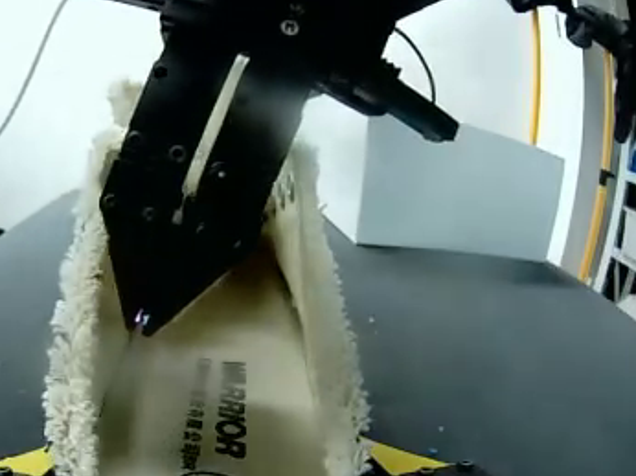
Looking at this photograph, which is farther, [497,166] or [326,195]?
[326,195]

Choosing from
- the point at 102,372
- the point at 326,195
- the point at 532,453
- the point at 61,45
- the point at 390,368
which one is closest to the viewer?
the point at 102,372

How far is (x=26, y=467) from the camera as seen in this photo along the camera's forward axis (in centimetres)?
5.8

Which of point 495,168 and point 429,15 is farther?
point 429,15

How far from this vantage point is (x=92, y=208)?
96mm

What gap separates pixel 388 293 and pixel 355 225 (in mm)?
124

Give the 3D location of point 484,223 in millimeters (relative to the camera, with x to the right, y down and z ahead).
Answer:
(195, -24, 425)

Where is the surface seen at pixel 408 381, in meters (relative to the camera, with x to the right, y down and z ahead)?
(0.047, 0.067, 0.178)

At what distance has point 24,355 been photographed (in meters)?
0.143

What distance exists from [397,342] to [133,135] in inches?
6.88

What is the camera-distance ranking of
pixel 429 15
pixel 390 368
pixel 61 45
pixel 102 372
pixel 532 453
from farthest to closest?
1. pixel 429 15
2. pixel 61 45
3. pixel 390 368
4. pixel 532 453
5. pixel 102 372

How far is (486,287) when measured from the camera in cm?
32.9

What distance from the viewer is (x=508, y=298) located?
0.312 metres

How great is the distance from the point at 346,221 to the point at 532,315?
0.694ft

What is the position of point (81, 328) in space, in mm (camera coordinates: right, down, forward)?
(-55, 20, 78)

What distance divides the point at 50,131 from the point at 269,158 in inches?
58.33

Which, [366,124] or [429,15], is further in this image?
[429,15]

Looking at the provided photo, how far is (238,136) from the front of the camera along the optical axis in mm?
103

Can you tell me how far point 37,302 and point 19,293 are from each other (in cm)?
2.6

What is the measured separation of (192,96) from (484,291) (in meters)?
0.296

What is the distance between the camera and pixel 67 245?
302 millimetres

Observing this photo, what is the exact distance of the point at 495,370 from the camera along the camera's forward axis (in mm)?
198

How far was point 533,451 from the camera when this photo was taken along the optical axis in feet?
0.449
